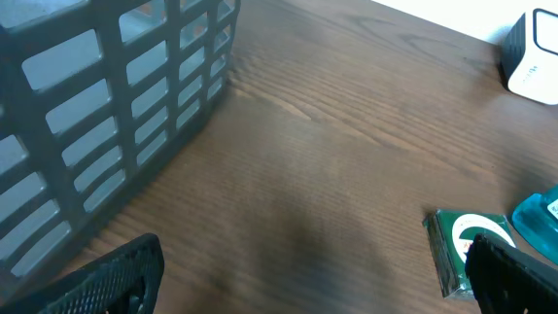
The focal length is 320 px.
[INFO] the basket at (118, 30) axial distance ahead of gripper: 5.4 centimeters
[INFO] pre-approach TCP alignment for the basket: Left by 7.4 centimeters and up by 5.7 centimeters
